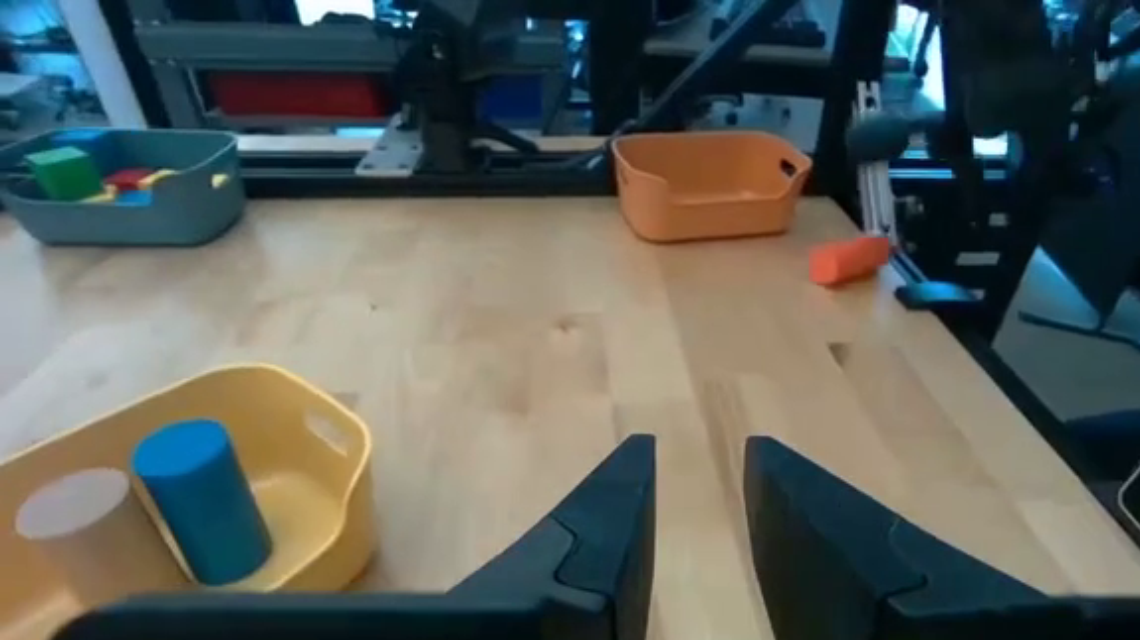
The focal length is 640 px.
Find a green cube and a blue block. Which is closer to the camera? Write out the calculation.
Green cube: pixel (68, 177), depth ≈ 46.3 cm
Blue block: pixel (187, 466), depth ≈ 22.3 cm
Compare the depths: 22.3 < 46.3
Answer: blue block
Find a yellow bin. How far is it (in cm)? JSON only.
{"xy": [302, 438], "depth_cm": 29.1}
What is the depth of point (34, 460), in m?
0.232
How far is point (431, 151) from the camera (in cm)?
56.8
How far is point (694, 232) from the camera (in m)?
0.520
